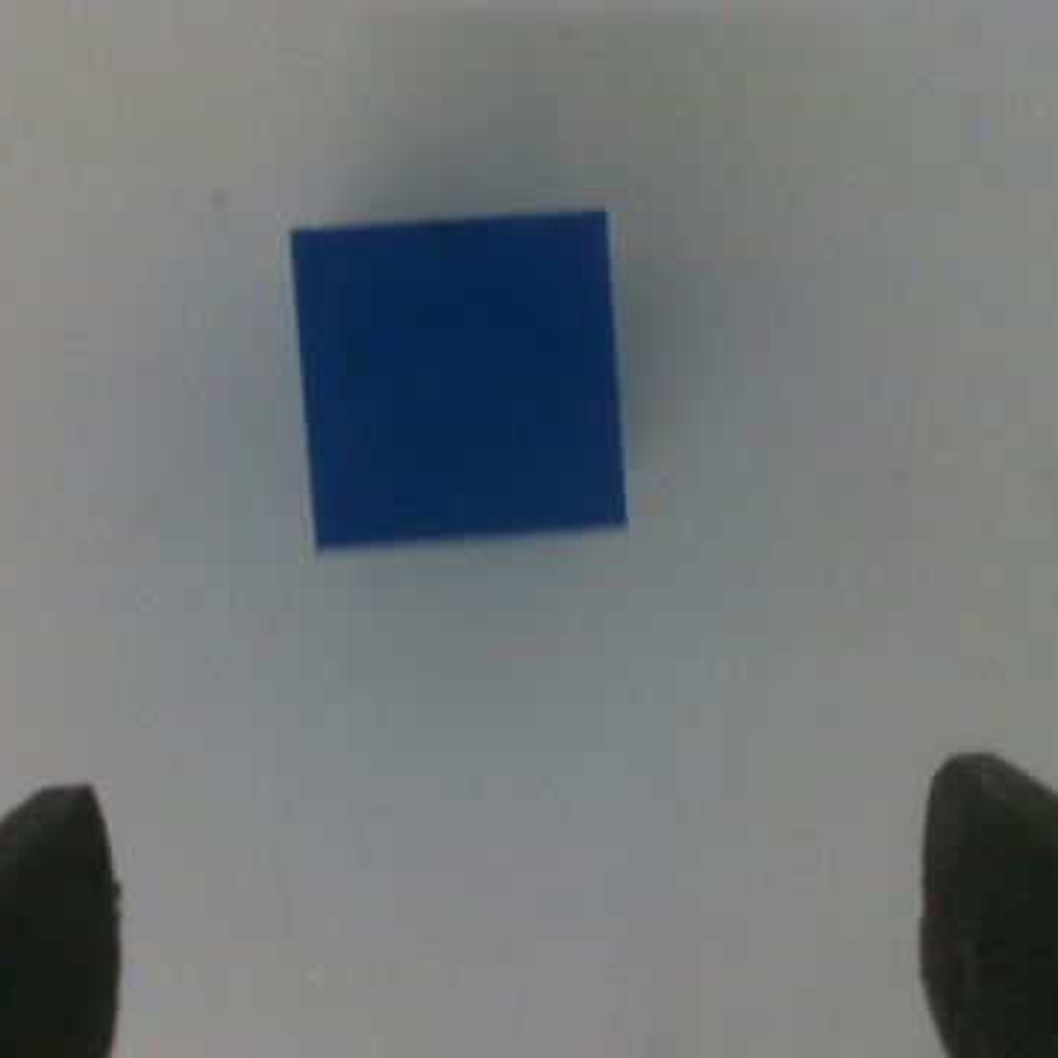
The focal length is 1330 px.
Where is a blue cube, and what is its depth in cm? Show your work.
Position in the image: (459, 351)
Endpoints: (302, 390), (616, 365)
Apparent span = √((616 − 302)² + (390 − 365)²) = 315 px
Real span ≈ 4.9 cm
Distance from the camera = focal length × real span ÷ apparent span = 1330 × 4.9 ÷ 315 = 20.7 cm
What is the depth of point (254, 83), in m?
0.256
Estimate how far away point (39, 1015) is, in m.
0.101
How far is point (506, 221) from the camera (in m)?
0.207
